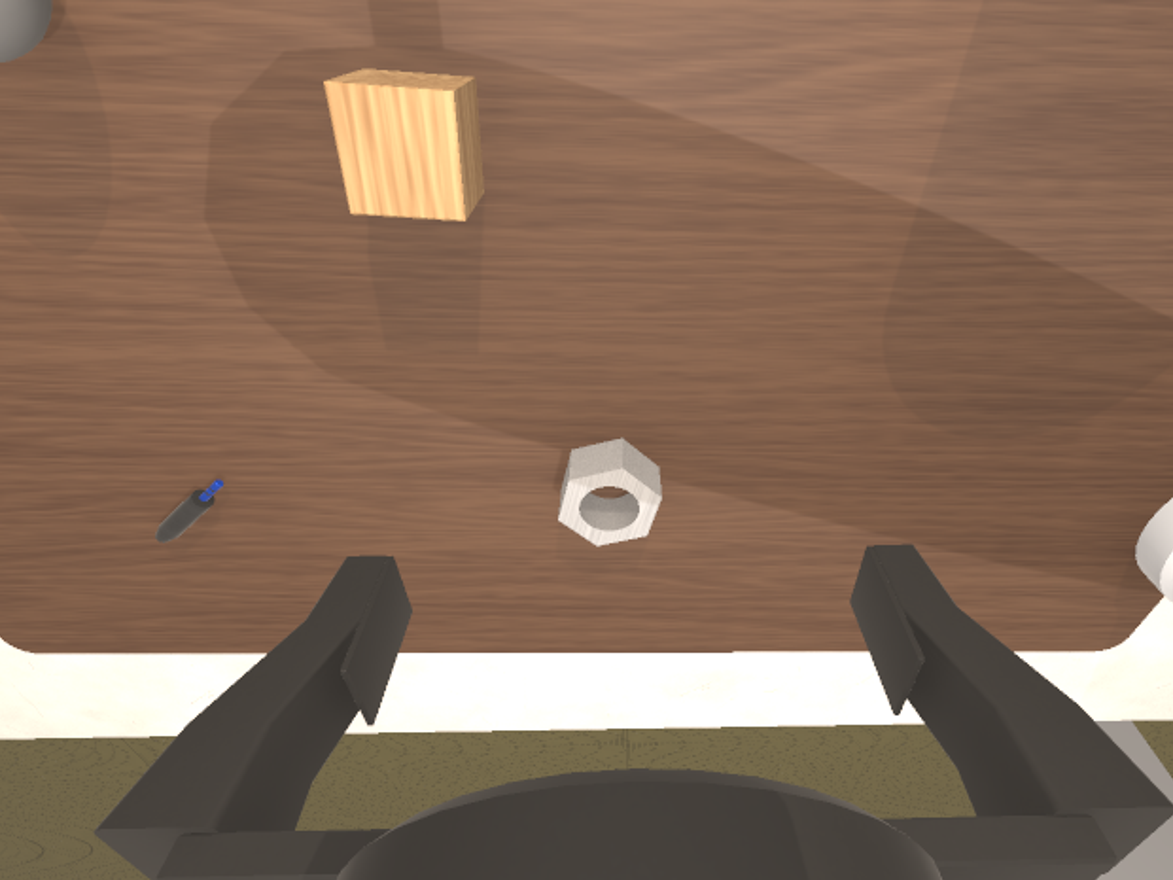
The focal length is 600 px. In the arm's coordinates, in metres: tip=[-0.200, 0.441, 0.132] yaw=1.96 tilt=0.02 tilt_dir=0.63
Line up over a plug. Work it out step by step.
Plug: at (188, 513)
Where the gripper would land: (624, 340)
Gap right in the image ~ -0.190 m
Gap up in the image ~ -0.072 m
Image right, in the arm's axes = (cos(yaw), sin(yaw)) = (cos(1.96), sin(1.96)) = (-0.379, 0.925)
Image up, in the arm's axes = (-sin(yaw), cos(yaw)) = (-0.925, -0.379)
Move = gap right * image right + gap up * image up = -0.190 * (-0.379, 0.925) + (-0.072) * (-0.925, -0.379) = (0.139, -0.148) m
Target = tip + move = (-0.200, 0.441) + (0.139, -0.148) = (-0.061, 0.293) m
Distance to move = sqrt(0.139**2 + (-0.148)**2) = 0.203 m
Lined up already (within 0.02 m)? 0.203 >= 0.02, so no
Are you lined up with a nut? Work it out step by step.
Nut: at (612, 511)
Where the gripper would land: (624, 340)
Gap right in the image ~ -0.007 m
Gap up in the image ~ -0.078 m
Image right, in the arm's axes = (cos(yaw), sin(yaw)) = (cos(1.96), sin(1.96)) = (-0.379, 0.925)
Image up, in the arm's axes = (-sin(yaw), cos(yaw)) = (-0.925, -0.379)
Move = gap right * image right + gap up * image up = -0.007 * (-0.379, 0.925) + (-0.078) * (-0.925, -0.379) = (0.075, 0.023) m
Target = tip + move = (-0.200, 0.441) + (0.075, 0.023) = (-0.125, 0.464) m
Distance to move = sqrt(0.075**2 + 0.023**2) = 0.078 m
Lined up (within 0.02 m)? 0.078 >= 0.02, so no
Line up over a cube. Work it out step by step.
Cube: at (407, 142)
Where the gripper would land: (624, 340)
Gap right in the image ~ -0.054 m
Gap up in the image ~ 0.073 m
Image right, in the arm's axes = (cos(yaw), sin(yaw)) = (cos(1.96), sin(1.96)) = (-0.379, 0.925)
Image up, in the arm's axes = (-sin(yaw), cos(yaw)) = (-0.925, -0.379)
Move = gap right * image right + gap up * image up = -0.054 * (-0.379, 0.925) + 0.073 * (-0.925, -0.379) = (-0.047, -0.078) m
Target = tip + move = (-0.200, 0.441) + (-0.047, -0.078) = (-0.247, 0.363) m
Distance to move = sqrt((-0.047)**2 + (-0.078)**2) = 0.091 m
Lined up already (within 0.02 m)? 0.091 >= 0.02, so no
